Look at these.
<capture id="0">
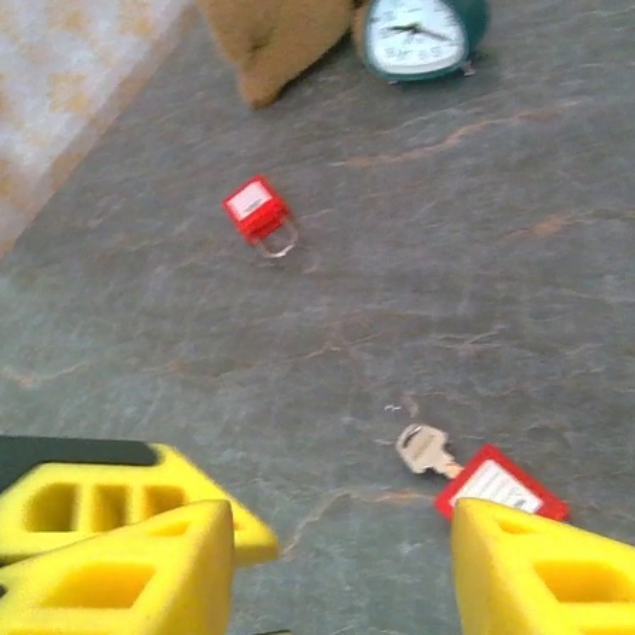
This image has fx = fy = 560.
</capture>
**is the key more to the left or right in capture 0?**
right

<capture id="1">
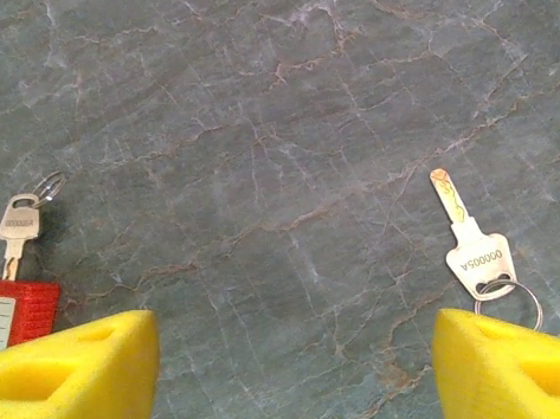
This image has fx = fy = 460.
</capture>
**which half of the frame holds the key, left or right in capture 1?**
left

